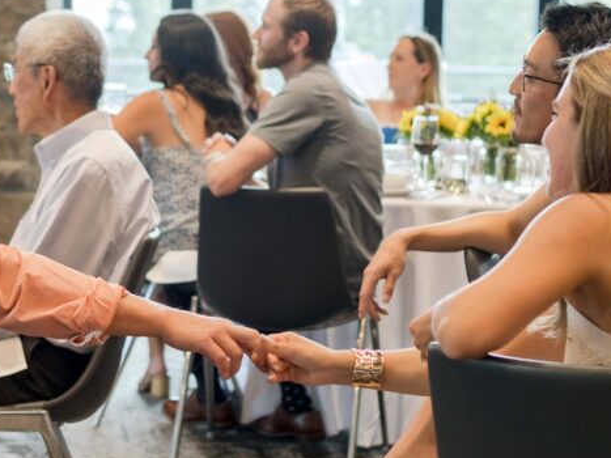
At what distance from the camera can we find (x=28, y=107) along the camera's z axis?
3348 millimetres

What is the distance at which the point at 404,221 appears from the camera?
5080 mm

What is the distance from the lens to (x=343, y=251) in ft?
15.0

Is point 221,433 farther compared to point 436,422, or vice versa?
point 221,433

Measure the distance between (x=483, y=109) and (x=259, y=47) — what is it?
1.12 metres

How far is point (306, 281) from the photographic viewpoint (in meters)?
4.25

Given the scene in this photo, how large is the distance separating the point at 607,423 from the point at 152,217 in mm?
1642

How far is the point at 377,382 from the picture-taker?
2.52m

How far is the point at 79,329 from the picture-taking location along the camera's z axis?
7.72 feet

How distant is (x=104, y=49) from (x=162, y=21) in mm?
1638

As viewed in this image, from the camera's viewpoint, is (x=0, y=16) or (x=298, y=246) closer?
(x=298, y=246)

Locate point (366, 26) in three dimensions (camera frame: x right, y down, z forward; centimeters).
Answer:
(39, -128, 938)

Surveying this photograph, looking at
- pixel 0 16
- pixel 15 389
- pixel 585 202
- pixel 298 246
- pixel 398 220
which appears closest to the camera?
pixel 585 202

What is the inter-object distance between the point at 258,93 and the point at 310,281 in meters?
2.15

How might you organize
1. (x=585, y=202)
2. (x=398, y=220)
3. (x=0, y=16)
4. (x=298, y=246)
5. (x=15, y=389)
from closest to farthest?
(x=585, y=202) → (x=15, y=389) → (x=298, y=246) → (x=398, y=220) → (x=0, y=16)

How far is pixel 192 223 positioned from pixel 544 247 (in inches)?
125

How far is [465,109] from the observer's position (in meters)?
9.47

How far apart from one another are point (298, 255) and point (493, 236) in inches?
41.6

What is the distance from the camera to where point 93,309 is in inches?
92.7

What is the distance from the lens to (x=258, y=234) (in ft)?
13.9

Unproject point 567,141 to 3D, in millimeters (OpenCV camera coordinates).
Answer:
(371, -124, 2128)

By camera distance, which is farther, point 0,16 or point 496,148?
point 0,16

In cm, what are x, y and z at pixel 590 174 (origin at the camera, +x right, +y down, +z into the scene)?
(38, -7, 203)
